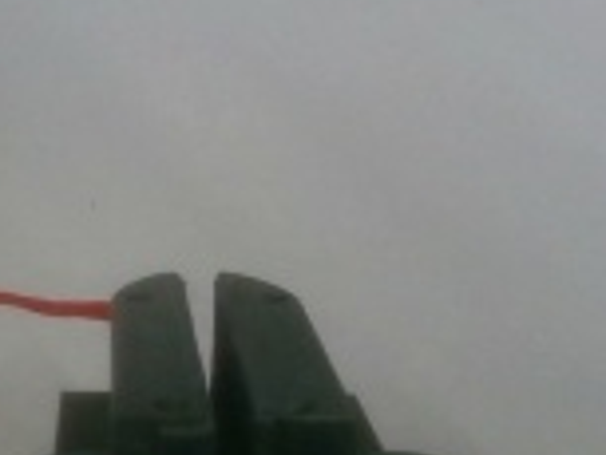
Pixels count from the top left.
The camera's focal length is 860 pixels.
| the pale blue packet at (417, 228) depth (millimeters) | Not found. |
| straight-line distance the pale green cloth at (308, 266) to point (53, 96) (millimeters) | Not found. |
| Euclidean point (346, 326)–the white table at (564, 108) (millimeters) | 73 |
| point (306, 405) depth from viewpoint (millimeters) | 74 |
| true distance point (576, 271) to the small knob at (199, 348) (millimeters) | Not in the image. |
